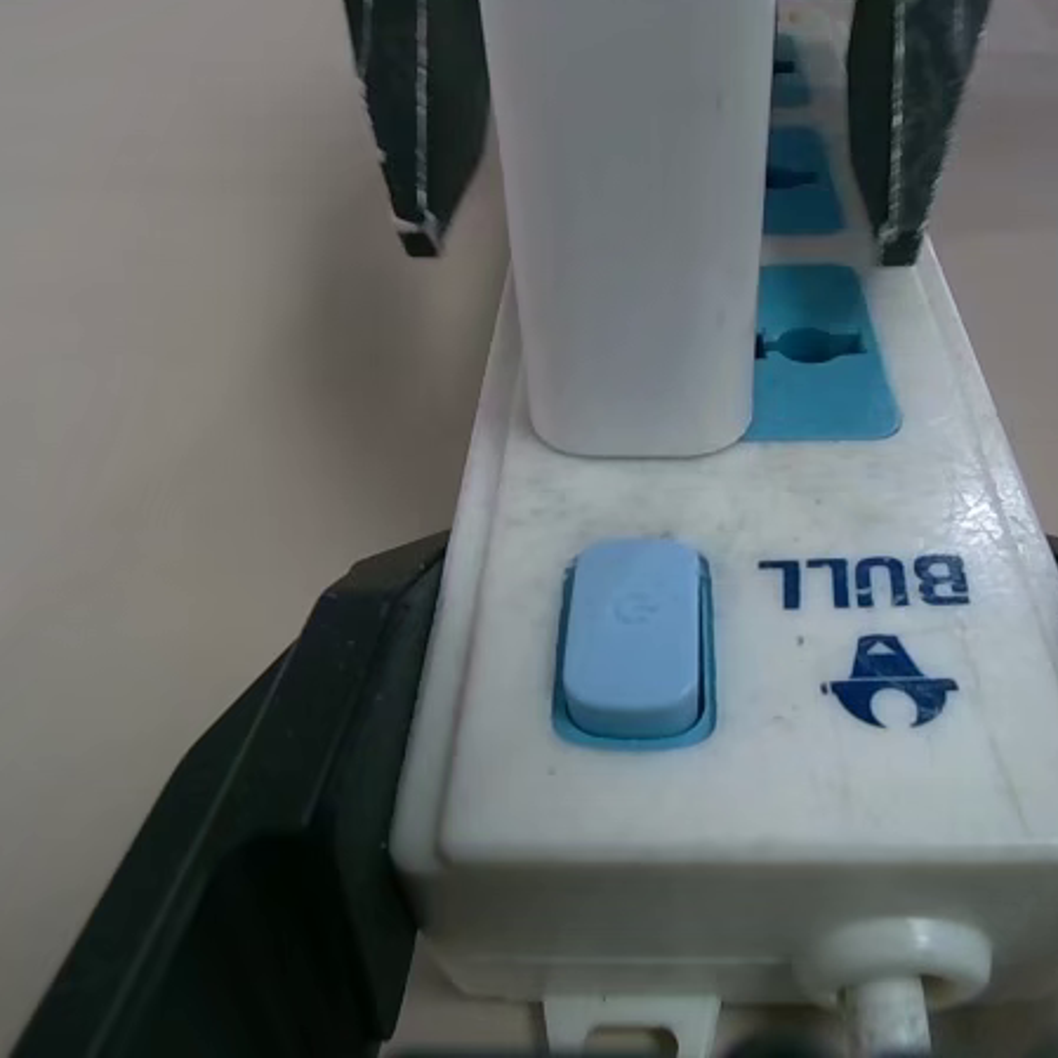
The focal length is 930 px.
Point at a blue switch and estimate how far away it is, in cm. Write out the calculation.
Location: (635, 635)
Endpoints: (559, 639), (703, 639)
Size in the image = 703 - 559 = 144 px
Real size ≈ 1.2 cm
Distance = focal length × real size / size in the image = 930 × 1.2 / 144 = 7.8 cm
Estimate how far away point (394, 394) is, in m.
0.147
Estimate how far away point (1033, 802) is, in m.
0.068
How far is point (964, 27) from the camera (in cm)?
9.4
